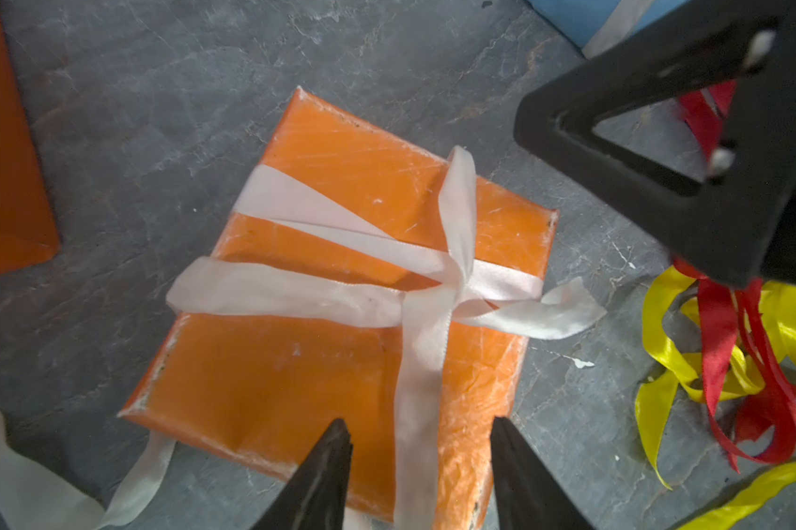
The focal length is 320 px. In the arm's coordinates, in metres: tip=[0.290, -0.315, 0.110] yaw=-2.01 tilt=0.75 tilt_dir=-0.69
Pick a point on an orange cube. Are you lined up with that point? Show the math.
Orange cube: at (263, 381)
Spot straight below the gripper: (410, 420)
Gap right in the picture ≈ -0.051 m
Gap up in the picture ≈ 0.012 m
Picture right, in the arm's axes = (cos(yaw), sin(yaw)) = (cos(-2.01), sin(-2.01)) = (-0.425, -0.905)
Picture up, in the arm's axes = (-sin(yaw), cos(yaw)) = (0.905, -0.425)
Move = gap right × picture right + gap up × picture up = -0.051 × (-0.425, -0.905) + 0.012 × (0.905, -0.425) = (0.033, 0.041) m
New position = tip + move = (0.290, -0.315) + (0.033, 0.041) = (0.323, -0.274) m
Distance to move = √(0.033² + 0.041²) = 0.053 m
Lined up (within 0.02 m)? 0.053 ≥ 0.02, so no
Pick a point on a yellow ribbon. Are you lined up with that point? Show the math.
Yellow ribbon: at (654, 308)
Spot straight below the gripper: (410, 420)
Gap right in the picture ≈ 0.184 m
Gap up in the picture ≈ 0.044 m
Picture right, in the arm's axes = (cos(yaw), sin(yaw)) = (cos(-2.01), sin(-2.01)) = (-0.425, -0.905)
Picture up, in the arm's axes = (-sin(yaw), cos(yaw)) = (0.905, -0.425)
Move = gap right × picture right + gap up × picture up = 0.184 × (-0.425, -0.905) + 0.044 × (0.905, -0.425) = (-0.038, -0.185) m
New position = tip + move = (0.290, -0.315) + (-0.038, -0.185) = (0.252, -0.500) m
Distance to move = √((-0.038)² + (-0.185)²) = 0.189 m
Lined up (within 0.02 m)? 0.189 ≥ 0.02, so no
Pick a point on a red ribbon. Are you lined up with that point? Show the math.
Red ribbon: at (714, 327)
Spot straight below the gripper: (410, 420)
Gap right in the picture ≈ 0.228 m
Gap up in the picture ≈ 0.032 m
Picture right, in the arm's axes = (cos(yaw), sin(yaw)) = (cos(-2.01), sin(-2.01)) = (-0.425, -0.905)
Picture up, in the arm's axes = (-sin(yaw), cos(yaw)) = (0.905, -0.425)
Move = gap right × picture right + gap up × picture up = 0.228 × (-0.425, -0.905) + 0.032 × (0.905, -0.425) = (-0.068, -0.220) m
New position = tip + move = (0.290, -0.315) + (-0.068, -0.220) = (0.222, -0.535) m
Distance to move = √((-0.068)² + (-0.220)²) = 0.230 m
Lined up (within 0.02 m)? 0.230 ≥ 0.02, so no
